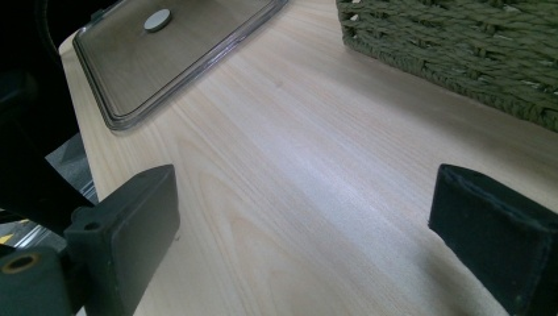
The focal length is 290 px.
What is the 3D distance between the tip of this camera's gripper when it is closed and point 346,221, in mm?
38

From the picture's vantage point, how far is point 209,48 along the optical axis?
0.262 meters

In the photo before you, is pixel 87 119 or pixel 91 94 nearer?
pixel 87 119

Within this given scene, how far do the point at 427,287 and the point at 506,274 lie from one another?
0.046 meters

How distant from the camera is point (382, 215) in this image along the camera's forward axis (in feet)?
0.418

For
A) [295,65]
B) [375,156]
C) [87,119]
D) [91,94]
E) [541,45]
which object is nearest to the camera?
[541,45]

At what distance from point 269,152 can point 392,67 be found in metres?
0.090

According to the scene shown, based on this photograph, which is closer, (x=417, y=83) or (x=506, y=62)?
(x=506, y=62)

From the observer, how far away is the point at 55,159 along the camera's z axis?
1491mm

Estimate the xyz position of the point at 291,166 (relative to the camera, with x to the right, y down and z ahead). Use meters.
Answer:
(0.007, 0.005, 0.160)

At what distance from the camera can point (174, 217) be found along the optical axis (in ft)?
0.306

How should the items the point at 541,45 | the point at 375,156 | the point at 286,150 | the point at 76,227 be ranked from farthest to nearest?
the point at 286,150
the point at 375,156
the point at 541,45
the point at 76,227

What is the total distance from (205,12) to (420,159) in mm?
273

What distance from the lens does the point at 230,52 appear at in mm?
247

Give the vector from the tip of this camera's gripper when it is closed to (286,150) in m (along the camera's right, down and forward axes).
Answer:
(-0.004, -0.010, 0.054)

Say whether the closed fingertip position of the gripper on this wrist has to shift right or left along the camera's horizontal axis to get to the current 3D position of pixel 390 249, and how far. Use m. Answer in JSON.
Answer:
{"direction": "right", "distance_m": 0.038}

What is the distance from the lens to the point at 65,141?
1396 mm

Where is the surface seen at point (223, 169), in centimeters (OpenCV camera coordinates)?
(-3.4, 0.8, 17.7)

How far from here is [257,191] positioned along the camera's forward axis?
6.26 inches

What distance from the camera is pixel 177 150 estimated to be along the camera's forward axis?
7.96 inches

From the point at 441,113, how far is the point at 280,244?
10.3cm

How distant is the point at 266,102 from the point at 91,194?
131.9 cm

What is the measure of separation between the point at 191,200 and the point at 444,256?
0.133 meters

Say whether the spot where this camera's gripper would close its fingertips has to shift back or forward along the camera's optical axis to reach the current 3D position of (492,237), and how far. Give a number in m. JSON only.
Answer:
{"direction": "back", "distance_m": 0.043}

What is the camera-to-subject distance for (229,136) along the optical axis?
0.626 feet

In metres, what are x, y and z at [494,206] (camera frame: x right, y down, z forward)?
(0.052, 0.012, 0.068)

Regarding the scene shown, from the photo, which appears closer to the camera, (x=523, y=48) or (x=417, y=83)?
(x=523, y=48)
